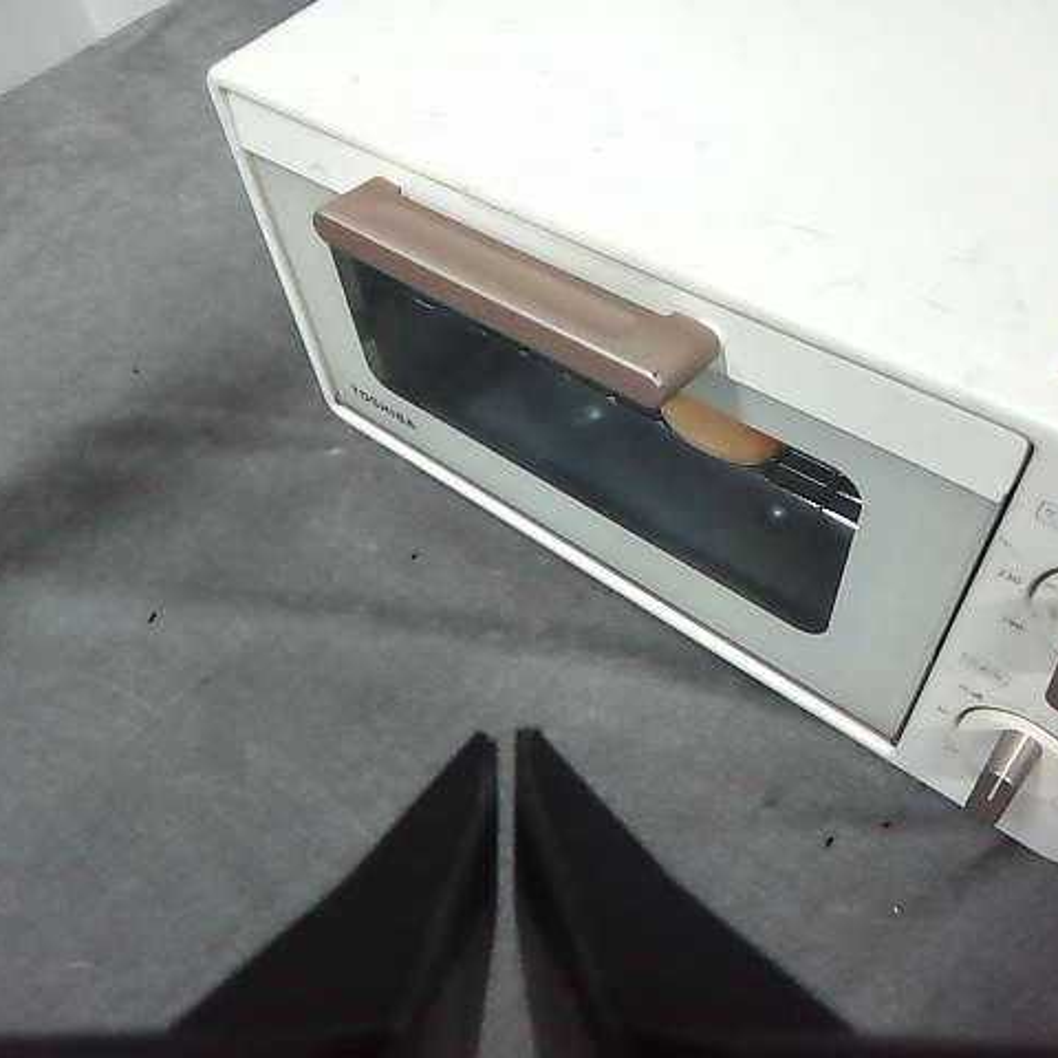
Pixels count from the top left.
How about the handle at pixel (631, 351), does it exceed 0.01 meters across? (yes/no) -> Yes
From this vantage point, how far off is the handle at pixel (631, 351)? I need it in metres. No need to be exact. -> 0.26
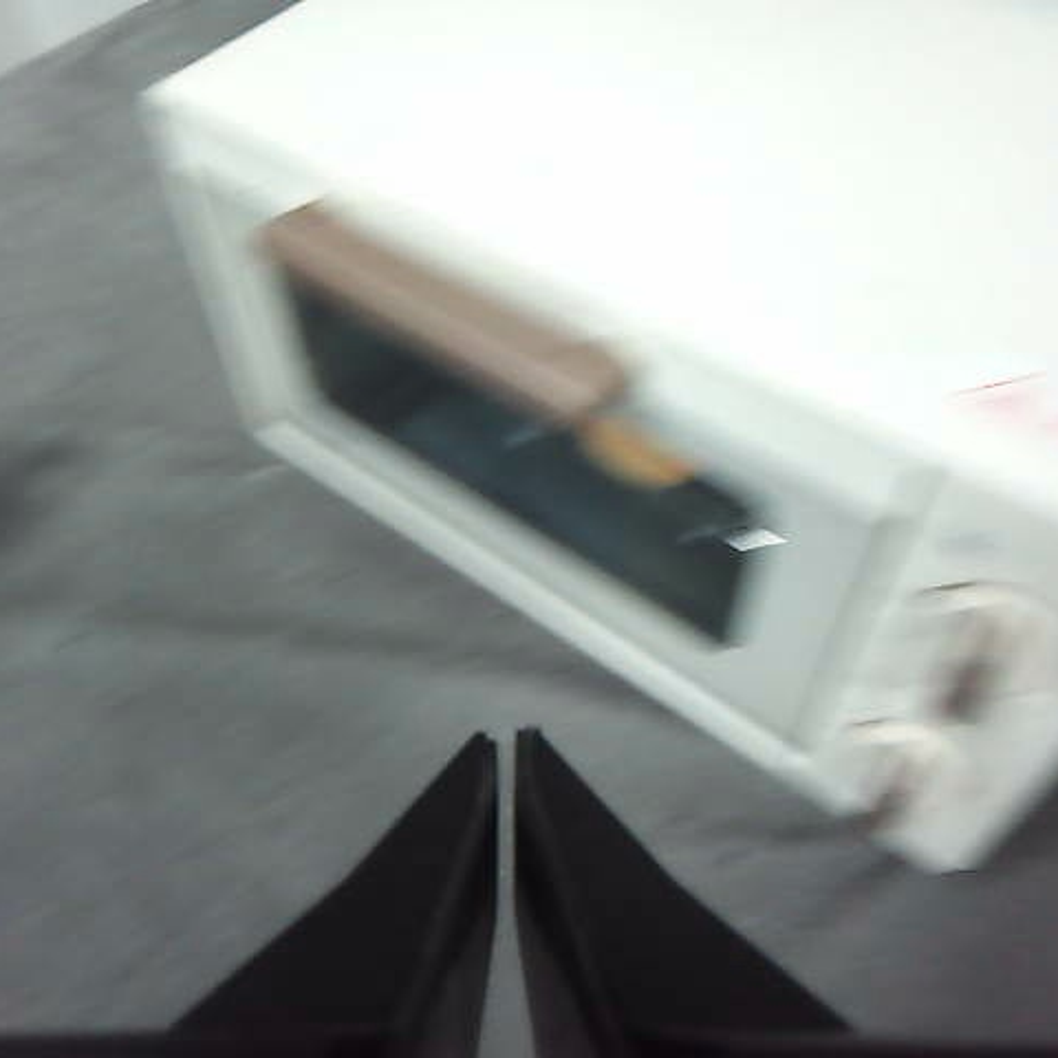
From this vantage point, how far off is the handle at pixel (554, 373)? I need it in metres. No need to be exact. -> 0.27
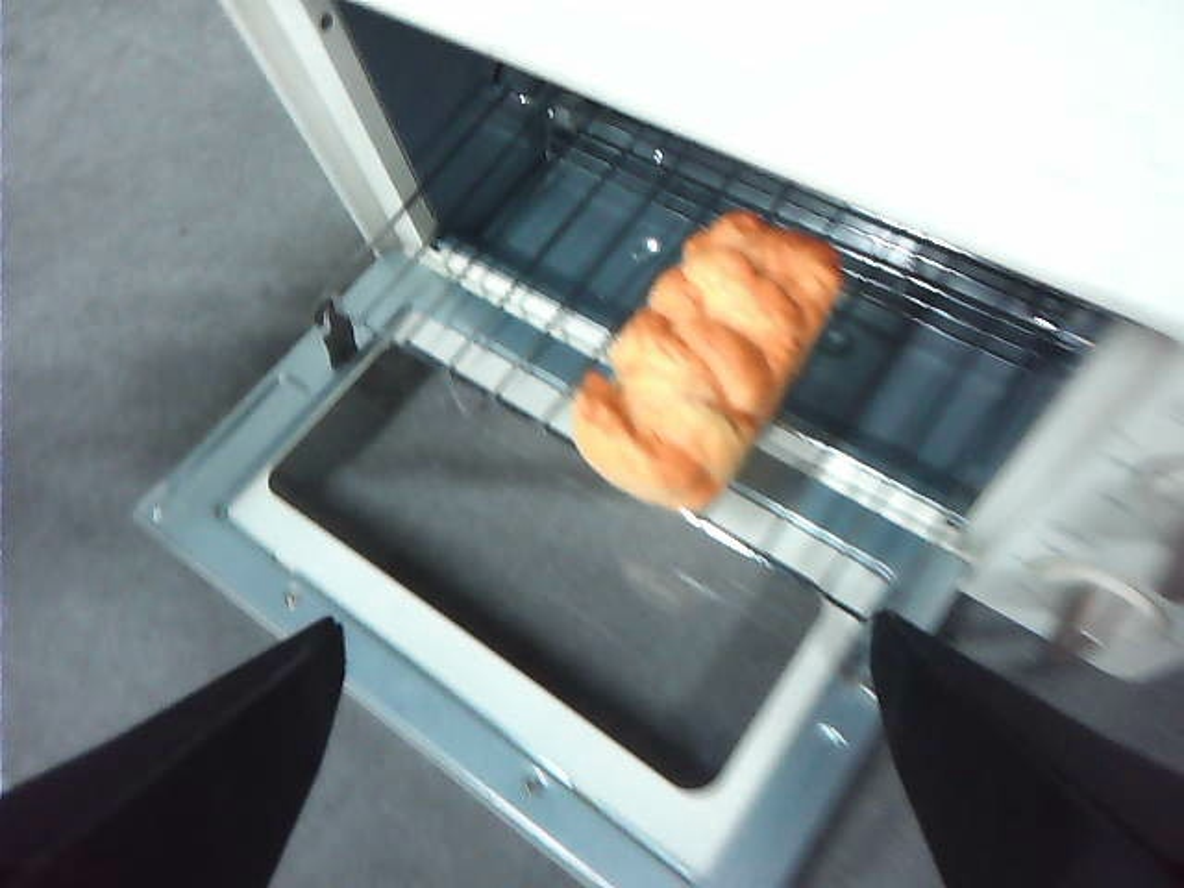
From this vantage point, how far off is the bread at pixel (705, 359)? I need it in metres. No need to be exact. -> 0.26
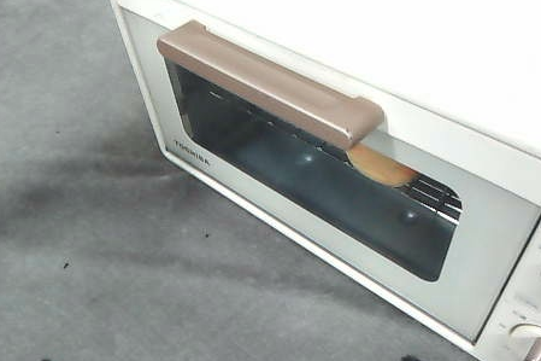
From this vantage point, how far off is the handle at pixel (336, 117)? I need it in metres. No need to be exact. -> 0.26
